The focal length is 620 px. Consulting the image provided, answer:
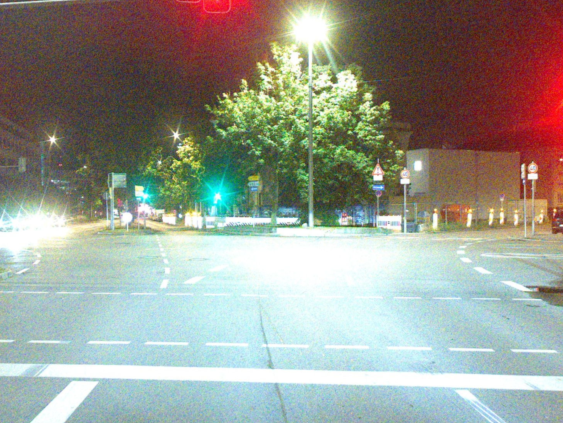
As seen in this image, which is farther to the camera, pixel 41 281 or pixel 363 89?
pixel 363 89

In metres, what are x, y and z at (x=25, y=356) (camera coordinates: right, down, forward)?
(-2.75, 1.47, 6.60)

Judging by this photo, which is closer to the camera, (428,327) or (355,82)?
(428,327)

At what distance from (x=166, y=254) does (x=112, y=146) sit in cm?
3807

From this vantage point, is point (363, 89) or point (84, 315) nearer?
point (84, 315)

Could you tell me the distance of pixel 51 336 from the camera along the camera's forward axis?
7616mm

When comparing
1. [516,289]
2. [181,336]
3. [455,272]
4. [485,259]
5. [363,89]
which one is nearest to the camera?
[181,336]

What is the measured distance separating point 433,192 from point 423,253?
56246mm

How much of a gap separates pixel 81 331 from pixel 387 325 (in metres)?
4.04

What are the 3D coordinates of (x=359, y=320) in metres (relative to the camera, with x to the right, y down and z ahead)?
(1.12, 1.49, 8.96)

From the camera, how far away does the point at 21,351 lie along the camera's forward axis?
6.84 m

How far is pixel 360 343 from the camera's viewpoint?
24.5ft

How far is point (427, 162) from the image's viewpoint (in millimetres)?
75575

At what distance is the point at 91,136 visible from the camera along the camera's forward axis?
192ft

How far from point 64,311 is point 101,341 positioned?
2.45 metres

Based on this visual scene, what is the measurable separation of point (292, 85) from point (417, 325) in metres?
35.9

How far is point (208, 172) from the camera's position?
56.7 m

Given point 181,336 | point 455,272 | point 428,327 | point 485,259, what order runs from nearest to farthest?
point 181,336 < point 428,327 < point 455,272 < point 485,259

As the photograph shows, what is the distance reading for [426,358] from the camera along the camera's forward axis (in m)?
6.75

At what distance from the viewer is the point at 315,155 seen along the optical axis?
46935 millimetres

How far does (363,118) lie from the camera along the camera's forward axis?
4407 centimetres

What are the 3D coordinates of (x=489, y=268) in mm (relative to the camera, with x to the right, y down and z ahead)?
(5386, 1398, 16259)

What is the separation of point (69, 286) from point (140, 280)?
5.29 ft
